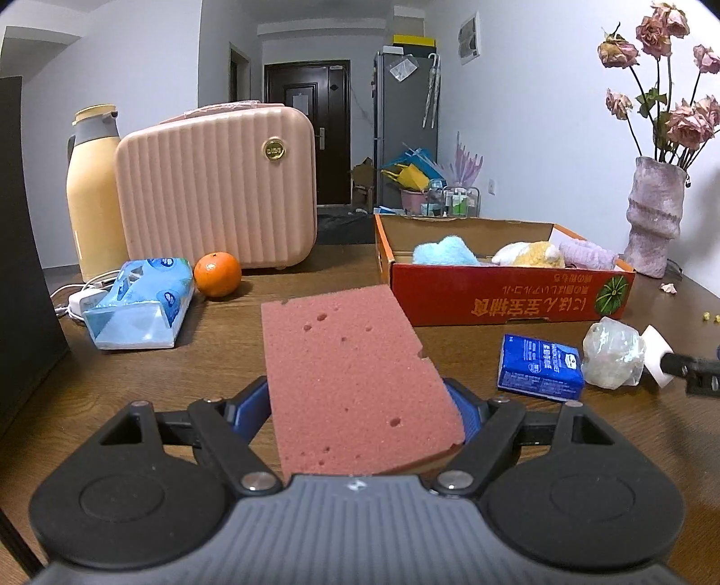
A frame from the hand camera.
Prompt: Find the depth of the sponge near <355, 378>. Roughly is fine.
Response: Roughly 13 centimetres.

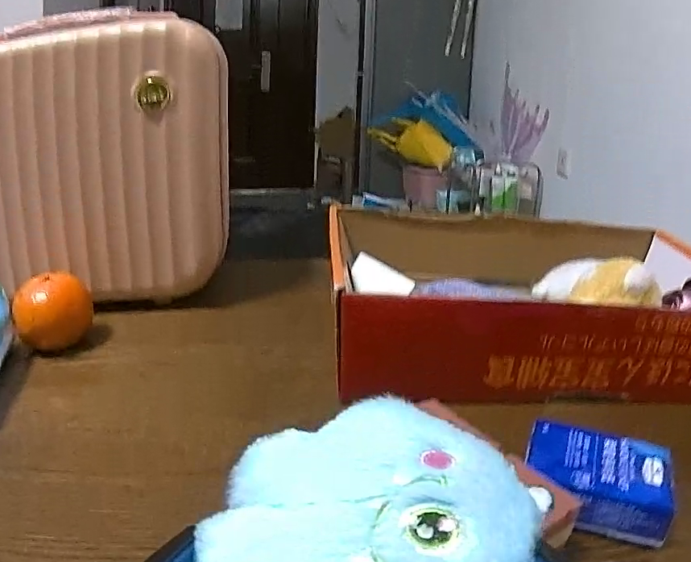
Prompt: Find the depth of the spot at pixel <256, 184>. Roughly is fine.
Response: Roughly 487 centimetres.

